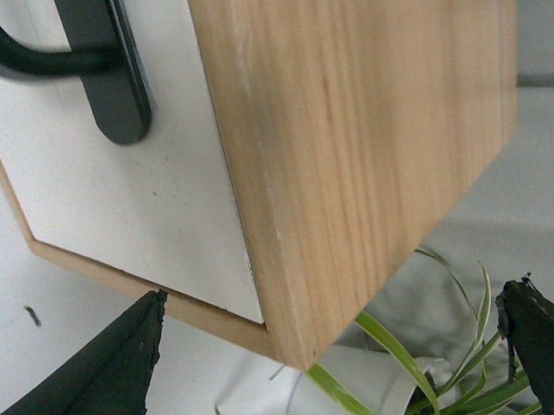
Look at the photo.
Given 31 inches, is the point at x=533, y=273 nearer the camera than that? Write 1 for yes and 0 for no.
1
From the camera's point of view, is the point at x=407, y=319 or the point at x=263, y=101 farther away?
the point at x=407, y=319
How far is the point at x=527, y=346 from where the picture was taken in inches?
3.6 inches
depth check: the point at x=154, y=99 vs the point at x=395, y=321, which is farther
the point at x=395, y=321
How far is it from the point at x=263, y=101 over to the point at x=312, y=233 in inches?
1.4 inches
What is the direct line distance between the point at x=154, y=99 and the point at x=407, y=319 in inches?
17.5 inches
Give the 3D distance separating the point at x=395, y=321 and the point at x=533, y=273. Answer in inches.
6.8 inches
